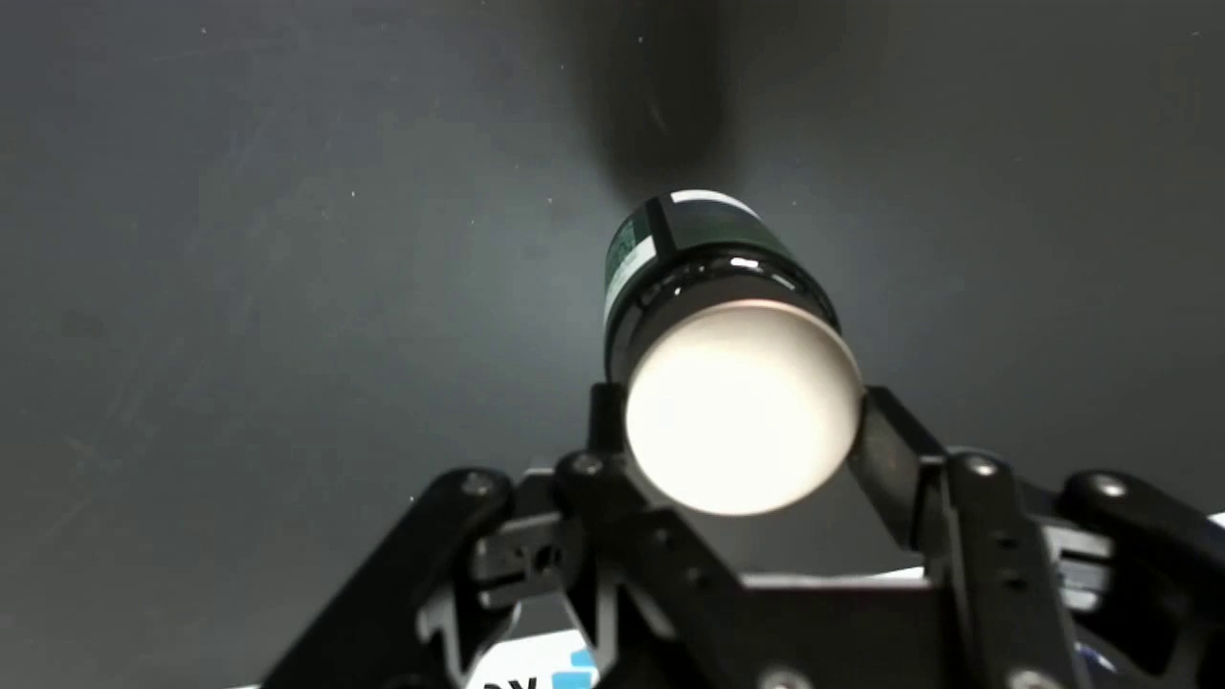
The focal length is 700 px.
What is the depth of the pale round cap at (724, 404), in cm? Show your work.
True size ≈ 5.2 cm
Edge pixels: (629, 391), (857, 423)
Apparent size = √((857 − 629)² + (423 − 391)²) = 230 px
Distance = focal length × true size ÷ apparent size = 700 × 5.2 ÷ 230 = 15.8 cm
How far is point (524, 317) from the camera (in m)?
0.362
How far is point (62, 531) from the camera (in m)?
0.420
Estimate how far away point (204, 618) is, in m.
0.453
